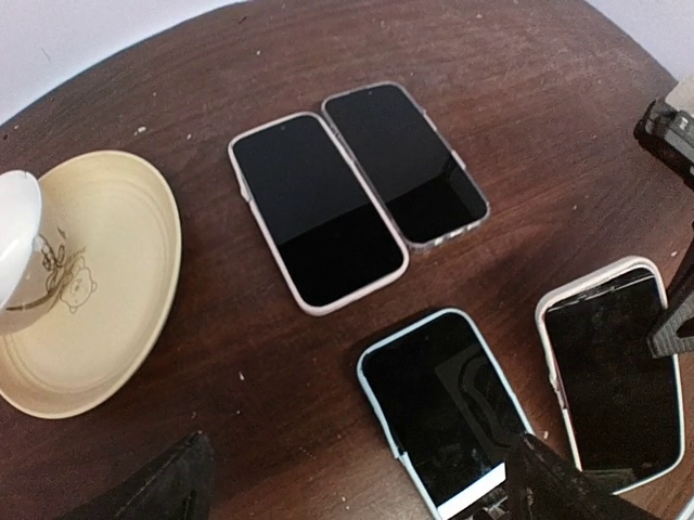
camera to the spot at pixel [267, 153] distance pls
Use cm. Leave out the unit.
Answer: 25.1
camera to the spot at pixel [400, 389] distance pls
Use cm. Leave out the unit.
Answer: 19.6
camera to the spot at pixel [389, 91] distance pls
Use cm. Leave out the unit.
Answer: 28.3
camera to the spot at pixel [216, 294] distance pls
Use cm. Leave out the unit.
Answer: 22.3
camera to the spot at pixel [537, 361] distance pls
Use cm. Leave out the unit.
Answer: 21.6
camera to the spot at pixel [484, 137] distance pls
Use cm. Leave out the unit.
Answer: 28.4
